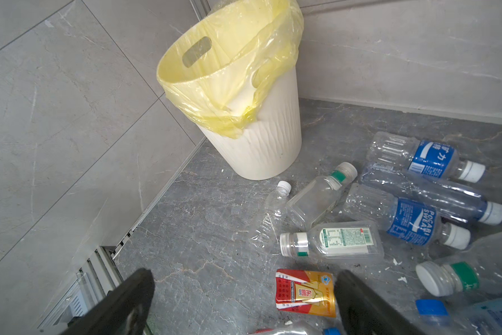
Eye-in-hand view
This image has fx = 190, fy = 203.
Determine whether a 2.4 in forward translation of the gripper moves the fingertips beyond the point level with the blue cap @ [429, 307].
1: Yes 2: No
2
with the blue cap @ [429, 307] as reference, is the Pocari Sweat bottle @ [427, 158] up or down in the image
1: down 2: up
2
In this view, is the Pocari Sweat bottle located to the left of the fingertips?
1: Yes 2: No
2
Which sideways direction, as seen in the image, moves the gripper away from the blue cap @ [429, 307]?
1: right 2: left
2
Would the gripper fingertips overshoot the Pocari Sweat bottle given a forward move of 5 in?
1: Yes 2: No
2
